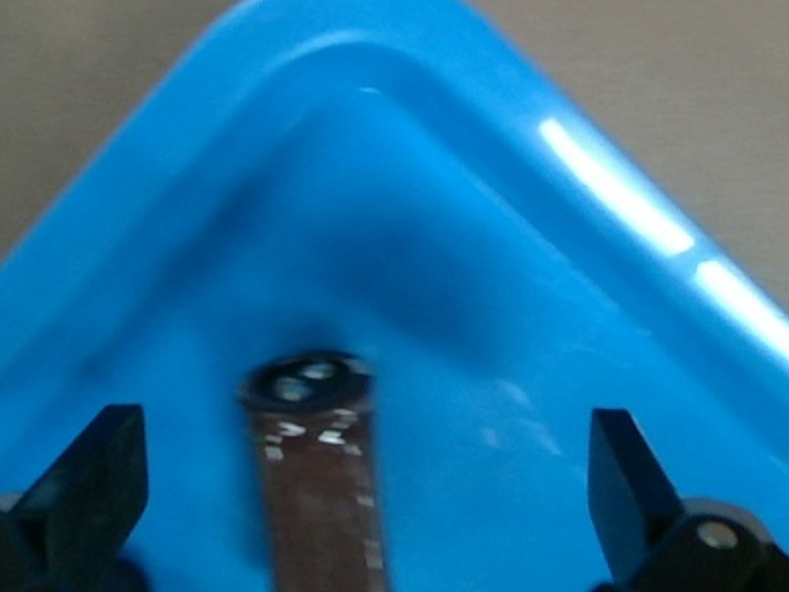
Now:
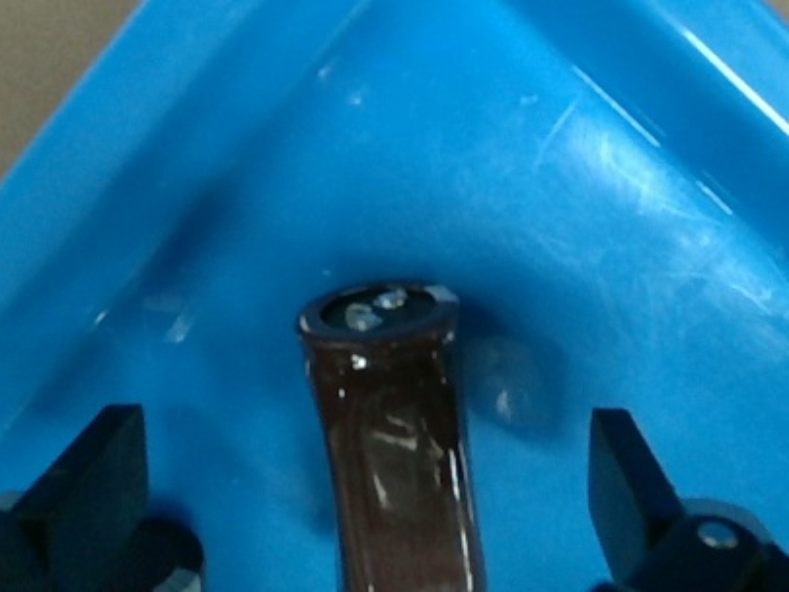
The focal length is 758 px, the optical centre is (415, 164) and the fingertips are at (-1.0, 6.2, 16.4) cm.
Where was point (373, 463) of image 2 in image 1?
[301, 512]
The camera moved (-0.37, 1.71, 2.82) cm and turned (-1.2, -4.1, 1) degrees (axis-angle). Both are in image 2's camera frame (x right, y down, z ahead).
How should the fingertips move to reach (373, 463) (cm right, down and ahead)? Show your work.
In image 1: (301, 512)
Lens distortion: small
Corrected for the turn = (301, 512) rotated by (1.2, 4.1, -1) degrees = (363, 492)
Shift in y = 492 - 463 = 29 px
Pixels from centre = 492 - 164 = 328 px
Depth = (focal length · move down - pixels from centre · move ahead) / shift = (758 · 1.71 - 328 · 2.82) / 29 = (1296.18 - 924.96) / 29 = 371.22 / 29 = 12.8 cm
Right of the camera = (x - centre x) · depth / focal length = (373 - 415) · 12.8 / 758 = -0.7 cm
Down from the camera = (y - centre y) · depth / focal length = (463 - 164) · 12.8 / 758 = 5.0 cm
Offset = (right, down, depth) - fingertips = (-0.7, 5.0, 12.8) - (-1.0, 6.2, 16.4) = (0.3, -1.2, -3.6) cm
Between the fingers? maybe
